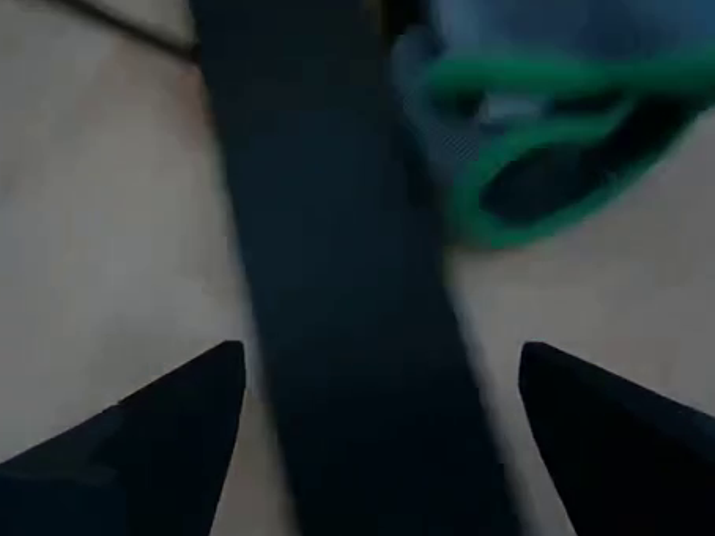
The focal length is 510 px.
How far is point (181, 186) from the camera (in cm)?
15.1
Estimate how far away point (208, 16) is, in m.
0.16
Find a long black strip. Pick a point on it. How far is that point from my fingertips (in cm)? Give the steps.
Where the fingertips would meet: pixel (380, 356), depth ≈ 10.9 cm
Long black strip: pixel (396, 478), depth ≈ 11.6 cm
Forward = object depth - fingertip depth = 11.6 - 10.9 = 0.7 cm
Right of the fingertips ≈ 0.4 cm
Down from the fingertips ≈ 2.9 cm
Distance = √(forward² + right² + down²) = √(0.7² + 0.4² + 2.9²) = 3.0 cm
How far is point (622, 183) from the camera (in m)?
0.14
